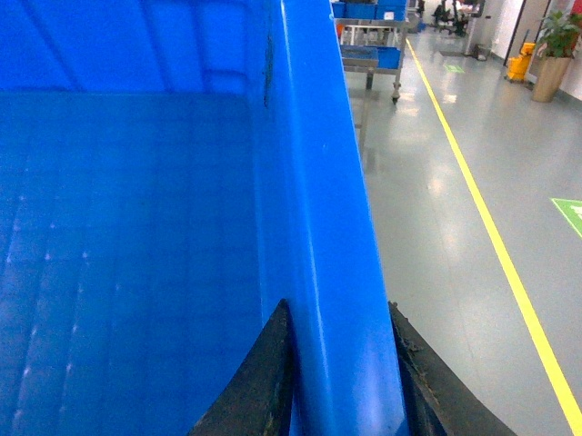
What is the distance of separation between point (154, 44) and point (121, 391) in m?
0.212

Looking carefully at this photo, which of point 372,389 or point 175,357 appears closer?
point 372,389

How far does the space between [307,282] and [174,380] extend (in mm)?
165

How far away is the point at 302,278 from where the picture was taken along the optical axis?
3.04 inches

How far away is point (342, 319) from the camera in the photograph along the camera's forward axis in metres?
0.071

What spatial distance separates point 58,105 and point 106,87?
39mm

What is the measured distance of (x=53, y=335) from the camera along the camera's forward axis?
0.207m

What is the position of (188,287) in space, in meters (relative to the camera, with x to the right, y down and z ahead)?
(-0.064, 0.037, 0.216)

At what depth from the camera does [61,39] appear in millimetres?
232

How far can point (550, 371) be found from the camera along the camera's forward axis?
4.083ft

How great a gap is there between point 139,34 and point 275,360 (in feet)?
0.781

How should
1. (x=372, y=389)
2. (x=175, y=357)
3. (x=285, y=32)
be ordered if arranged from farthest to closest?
(x=175, y=357), (x=285, y=32), (x=372, y=389)

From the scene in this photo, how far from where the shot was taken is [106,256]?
0.720ft

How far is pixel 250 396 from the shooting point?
65 millimetres

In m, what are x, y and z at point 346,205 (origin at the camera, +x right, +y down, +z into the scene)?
(0.011, -0.004, 0.079)

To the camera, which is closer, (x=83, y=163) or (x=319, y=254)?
(x=319, y=254)

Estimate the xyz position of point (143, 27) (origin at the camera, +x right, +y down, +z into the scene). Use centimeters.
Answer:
(-9.7, -12.4, 22.9)

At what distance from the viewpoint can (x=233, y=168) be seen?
252 millimetres

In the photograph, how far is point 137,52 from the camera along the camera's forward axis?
0.791 feet

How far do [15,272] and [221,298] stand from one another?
0.408 ft

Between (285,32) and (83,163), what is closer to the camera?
(285,32)

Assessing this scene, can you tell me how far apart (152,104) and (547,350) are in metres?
1.557

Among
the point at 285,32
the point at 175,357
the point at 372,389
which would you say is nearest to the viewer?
the point at 372,389
